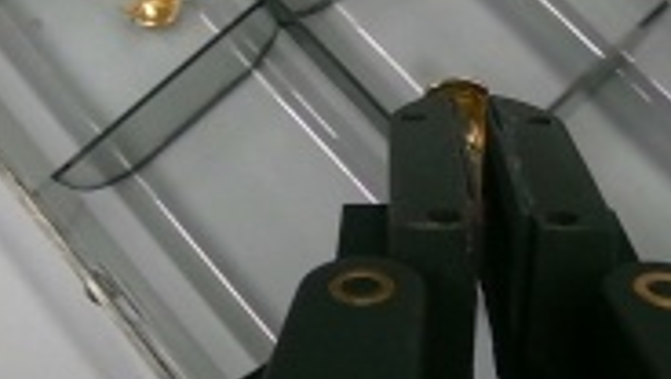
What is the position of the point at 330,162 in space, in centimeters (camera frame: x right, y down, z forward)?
(-0.1, -0.7, 18.3)

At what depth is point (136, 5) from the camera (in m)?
0.192

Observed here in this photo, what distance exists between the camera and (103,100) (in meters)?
0.193

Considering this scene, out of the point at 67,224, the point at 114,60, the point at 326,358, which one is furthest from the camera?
the point at 114,60

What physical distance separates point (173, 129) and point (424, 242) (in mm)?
121

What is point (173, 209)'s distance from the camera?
0.186 meters

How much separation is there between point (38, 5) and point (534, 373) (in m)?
0.166

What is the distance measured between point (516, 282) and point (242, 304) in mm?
110

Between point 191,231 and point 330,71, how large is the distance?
0.160 ft

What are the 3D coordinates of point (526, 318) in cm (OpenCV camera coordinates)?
(1.9, 1.3, 7.7)

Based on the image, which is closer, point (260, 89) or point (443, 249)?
point (443, 249)

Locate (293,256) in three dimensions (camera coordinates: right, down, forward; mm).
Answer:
(-9, 15, 181)

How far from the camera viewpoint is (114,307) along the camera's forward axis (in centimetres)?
14.2

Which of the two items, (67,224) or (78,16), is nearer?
(67,224)

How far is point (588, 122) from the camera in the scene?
0.178 meters

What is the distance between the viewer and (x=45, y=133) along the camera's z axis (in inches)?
7.58

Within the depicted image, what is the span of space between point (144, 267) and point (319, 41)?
66 millimetres

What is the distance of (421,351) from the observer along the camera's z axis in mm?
63

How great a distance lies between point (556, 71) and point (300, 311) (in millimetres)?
130

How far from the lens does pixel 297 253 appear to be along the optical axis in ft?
0.594

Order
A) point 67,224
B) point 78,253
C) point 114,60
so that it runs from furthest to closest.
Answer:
point 114,60 > point 67,224 > point 78,253

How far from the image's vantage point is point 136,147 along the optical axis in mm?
180
